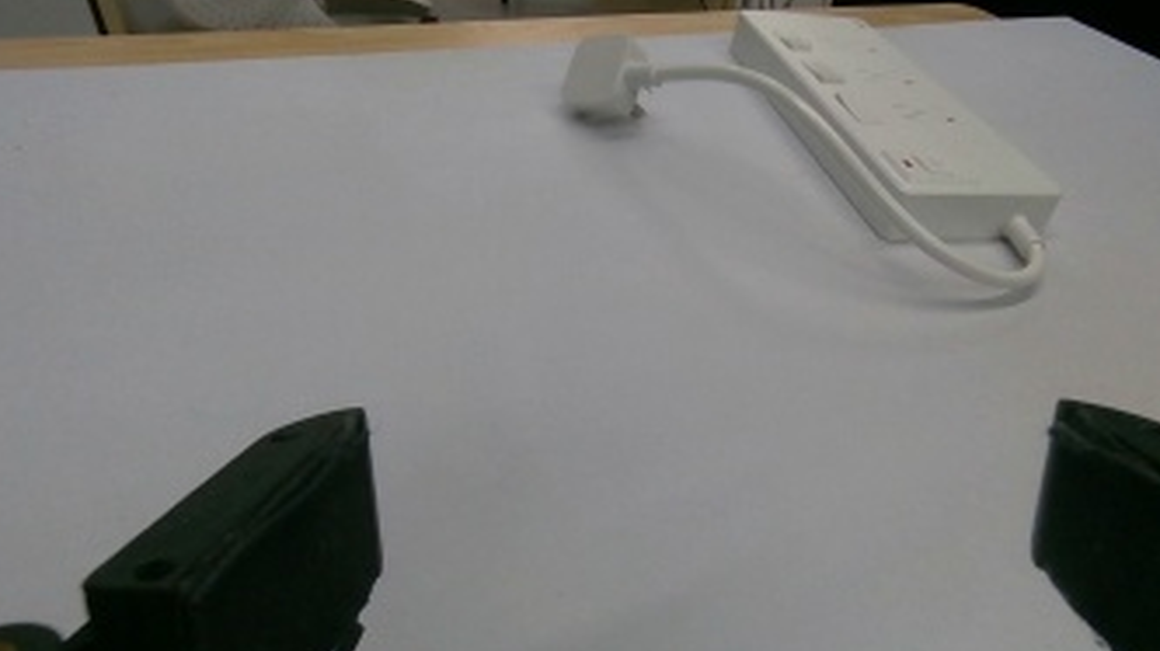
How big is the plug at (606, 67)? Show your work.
Actual span ≈ 3.9 cm
Edges: (606, 36), (606, 116)
Apparent span = 116 - 36 = 80 px
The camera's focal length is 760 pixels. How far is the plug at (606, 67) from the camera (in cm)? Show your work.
Depth = focal length * actual span / apparent span = 760 * 3.9 / 80 = 37.0 cm
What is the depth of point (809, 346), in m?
0.273
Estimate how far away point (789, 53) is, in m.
0.411
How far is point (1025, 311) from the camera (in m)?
0.308
